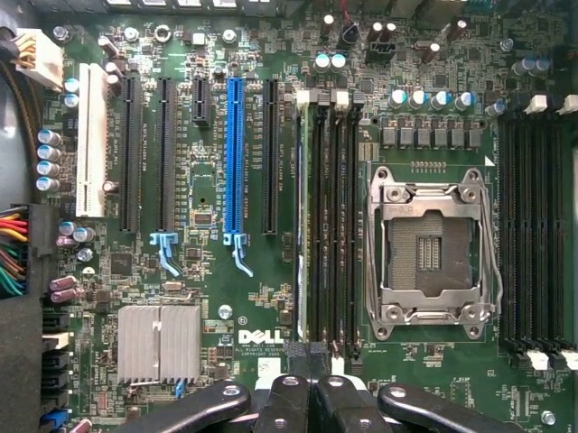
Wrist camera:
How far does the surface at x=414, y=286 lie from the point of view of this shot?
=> 21.4 centimeters
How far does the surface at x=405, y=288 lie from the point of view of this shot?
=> 21.3 centimeters
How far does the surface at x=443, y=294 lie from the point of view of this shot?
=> 21.2 centimeters
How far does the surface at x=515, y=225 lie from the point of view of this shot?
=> 21.9 centimeters
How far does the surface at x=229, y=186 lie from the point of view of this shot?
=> 20.7 centimeters
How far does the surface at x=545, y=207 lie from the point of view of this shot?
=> 22.0 centimeters
